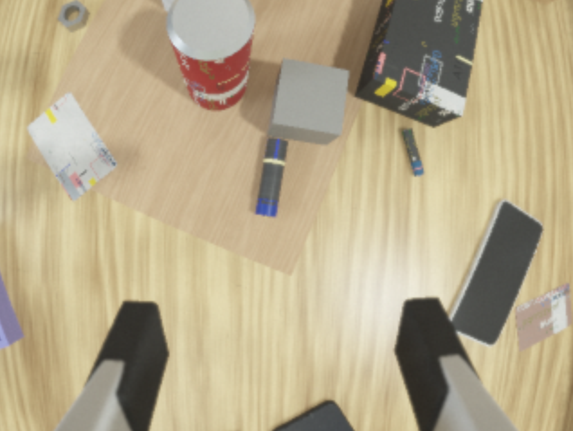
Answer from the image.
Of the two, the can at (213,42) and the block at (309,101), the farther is the block.
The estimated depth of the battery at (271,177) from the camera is 14 in.
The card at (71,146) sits 13 in from the camera.
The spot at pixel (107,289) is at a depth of 14 in.
